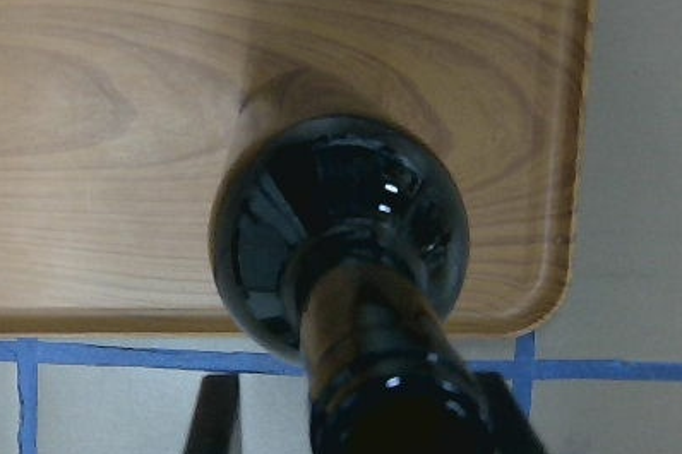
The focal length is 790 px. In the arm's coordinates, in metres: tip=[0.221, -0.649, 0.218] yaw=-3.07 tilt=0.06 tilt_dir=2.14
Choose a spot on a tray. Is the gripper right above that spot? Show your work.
Tray: at (81, 64)
Going straight down, the gripper lands at: (302, 183)
Gap right in the picture ≈ -0.099 m
Gap up in the picture ≈ 0.058 m
Picture right, in the arm's axes = (cos(yaw), sin(yaw)) = (cos(-3.07), sin(-3.07)) = (-0.997, -0.072)
Picture up, in the arm's axes = (-sin(yaw), cos(yaw)) = (0.072, -0.997)
Move = gap right * picture right + gap up * picture up = -0.099 * (-0.997, -0.072) + 0.058 * (0.072, -0.997) = (0.103, -0.051) m
Target = tip + move = (0.221, -0.649) + (0.103, -0.051) = (0.324, -0.700) m
Distance to move = sqrt(0.103^2 + (-0.051)^2) = 0.115 m
Lined up (within 0.02 m)? 0.115 >= 0.02, so no
